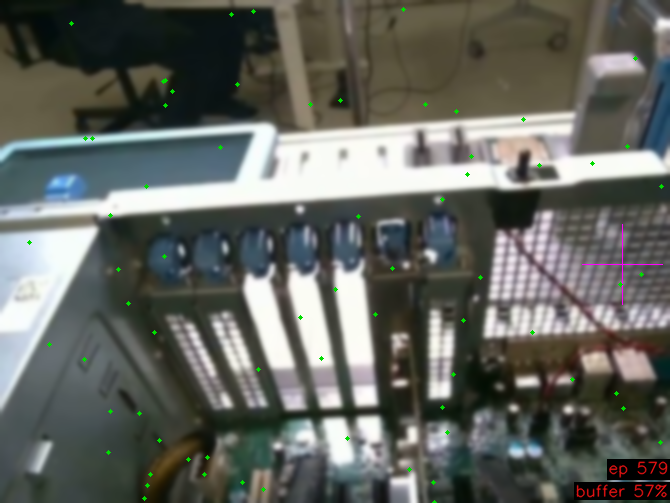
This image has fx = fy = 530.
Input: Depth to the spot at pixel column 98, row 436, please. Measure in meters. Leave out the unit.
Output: 0.205
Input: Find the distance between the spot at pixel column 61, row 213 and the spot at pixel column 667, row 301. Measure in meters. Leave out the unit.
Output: 0.290
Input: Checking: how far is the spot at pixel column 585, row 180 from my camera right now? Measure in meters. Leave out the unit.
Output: 0.199
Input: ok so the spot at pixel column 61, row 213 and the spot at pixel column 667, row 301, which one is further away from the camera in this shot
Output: spot at pixel column 667, row 301
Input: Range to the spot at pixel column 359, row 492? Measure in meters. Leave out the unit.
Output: 0.270
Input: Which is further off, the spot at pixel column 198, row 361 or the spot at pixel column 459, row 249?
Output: spot at pixel column 198, row 361
